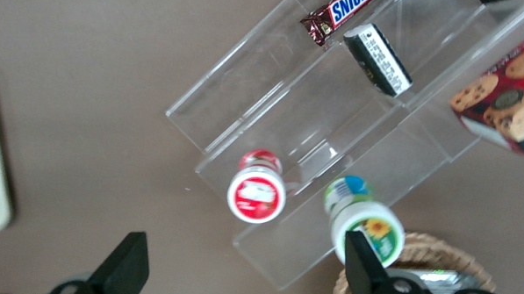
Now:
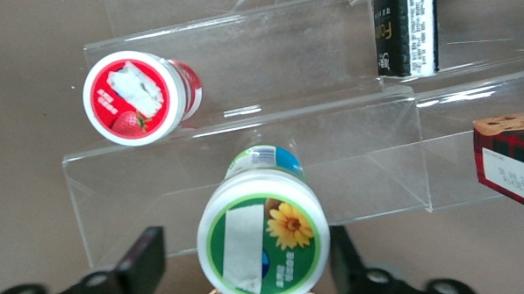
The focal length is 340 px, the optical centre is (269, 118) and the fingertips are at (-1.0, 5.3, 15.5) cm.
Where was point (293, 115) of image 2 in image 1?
[343, 154]
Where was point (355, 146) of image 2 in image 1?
[387, 151]
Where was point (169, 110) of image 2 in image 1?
[279, 192]
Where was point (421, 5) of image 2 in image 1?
[381, 53]
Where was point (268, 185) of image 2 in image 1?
[357, 215]
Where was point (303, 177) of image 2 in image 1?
[369, 195]
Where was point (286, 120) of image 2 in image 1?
[341, 158]
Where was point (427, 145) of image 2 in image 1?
[429, 127]
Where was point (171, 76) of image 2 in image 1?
[269, 174]
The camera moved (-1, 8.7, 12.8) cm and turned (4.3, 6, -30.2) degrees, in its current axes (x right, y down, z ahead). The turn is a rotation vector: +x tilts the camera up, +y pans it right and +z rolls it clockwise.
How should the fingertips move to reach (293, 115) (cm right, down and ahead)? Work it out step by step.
Match in image 1: (343, 154)
Lens distortion: small
Corrected for the turn = (343, 154) rotated by (-4.3, -6, 30.2) degrees = (274, 202)
Shift in y = 202 − 115 = 87 px
Pixels from centre = 202 − 118 = 84 px
Depth = (focal length × move down − pixels from centre × move ahead) / shift = (340 × 8.7 − 84 × 12.8) / 87 = (2958 − 1075.2) / 87 = 1882.8 / 87 = 21.6 cm
Right of the camera = (x − centre x) × depth / focal length = (293 − 269) × 21.6 / 340 = 1.5 cm
Down from the camera = (y − centre y) × depth / focal length = (115 − 118) × 21.6 / 340 = -0.2 cm
From the fingertips = (right, down, depth) − fingertips = (1.5, -0.2, 21.6) − (-1.0, 5.3, 15.5) = (2.5, -5.5, 6.1) cm
Would closing now pinch that exact spot? no
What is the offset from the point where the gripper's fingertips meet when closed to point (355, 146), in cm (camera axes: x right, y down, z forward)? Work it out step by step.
Match in image 1: (387, 151)
Lens distortion: small
Corrected for the turn = (387, 151) rotated by (-4.3, -6, 30.2) degrees = (313, 220)
Shift in y = 220 − 146 = 74 px
Pixels from centre = 220 − 118 = 102 px
Depth = (focal length × move down − pixels from centre × move ahead) / shift = (340 × 8.7 − 102 × 12.8) / 74 = (2958 − 1305.6) / 74 = 1652.4 / 74 = 22.3 cm
Right of the camera = (x − centre x) × depth / focal length = (355 − 269) × 22.3 / 340 = 5.6 cm
Down from the camera = (y − centre y) × depth / focal length = (146 − 118) × 22.3 / 340 = 1.8 cm
From the fingertips = (right, down, depth) − fingertips = (5.6, 1.8, 22.3) − (-1.0, 5.3, 15.5) = (6.6, -3.5, 6.8) cm
Would closing now pinch that exact spot? no
